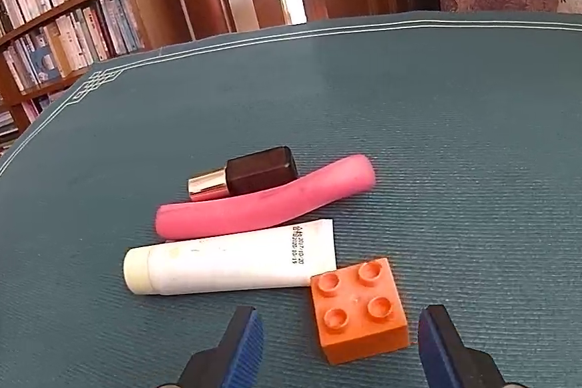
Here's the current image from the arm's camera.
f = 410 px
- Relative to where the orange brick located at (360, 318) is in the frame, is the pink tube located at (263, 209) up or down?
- up
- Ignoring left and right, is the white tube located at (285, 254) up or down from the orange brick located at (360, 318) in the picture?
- up
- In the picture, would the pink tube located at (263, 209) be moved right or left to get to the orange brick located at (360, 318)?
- right
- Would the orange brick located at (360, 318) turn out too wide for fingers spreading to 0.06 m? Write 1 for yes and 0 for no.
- 0
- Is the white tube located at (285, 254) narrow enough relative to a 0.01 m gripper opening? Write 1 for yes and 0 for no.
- 0
